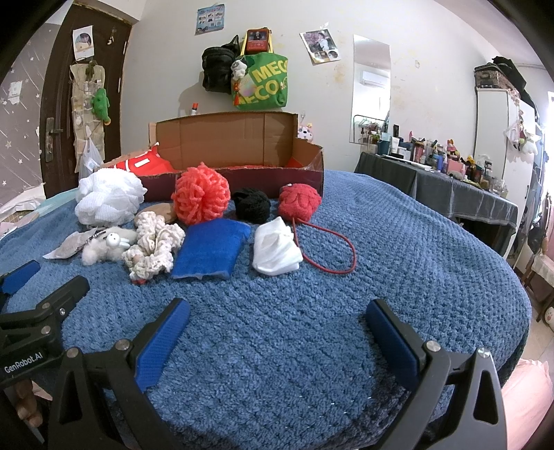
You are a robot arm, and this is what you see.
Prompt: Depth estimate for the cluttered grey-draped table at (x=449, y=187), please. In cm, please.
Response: about 73.6 cm

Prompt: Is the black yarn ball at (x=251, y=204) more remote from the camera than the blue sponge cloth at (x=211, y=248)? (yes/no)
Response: yes

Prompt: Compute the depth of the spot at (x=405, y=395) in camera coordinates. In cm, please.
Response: about 6.0 cm

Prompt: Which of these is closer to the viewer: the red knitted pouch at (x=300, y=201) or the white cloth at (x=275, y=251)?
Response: the white cloth

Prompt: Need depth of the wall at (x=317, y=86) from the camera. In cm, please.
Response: about 110.4 cm

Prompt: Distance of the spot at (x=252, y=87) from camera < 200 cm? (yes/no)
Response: yes

